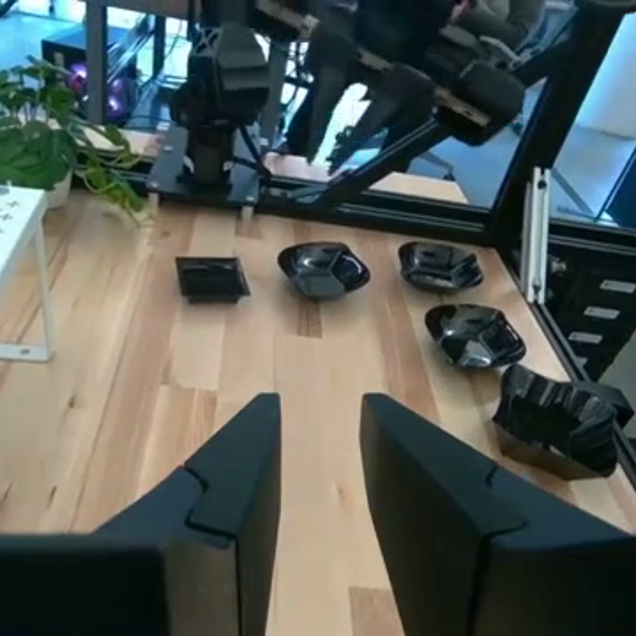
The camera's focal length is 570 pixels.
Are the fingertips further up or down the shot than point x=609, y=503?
The fingertips are further up in the shot.
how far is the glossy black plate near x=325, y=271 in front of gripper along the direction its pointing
The glossy black plate near x=325, y=271: 430 mm.
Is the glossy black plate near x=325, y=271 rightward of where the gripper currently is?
yep
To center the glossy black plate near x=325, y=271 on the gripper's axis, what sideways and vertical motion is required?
You'd move 39 mm right and 82 mm down.
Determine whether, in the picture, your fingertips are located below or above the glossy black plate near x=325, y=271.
The fingertips appear below the glossy black plate near x=325, y=271 in the picture.
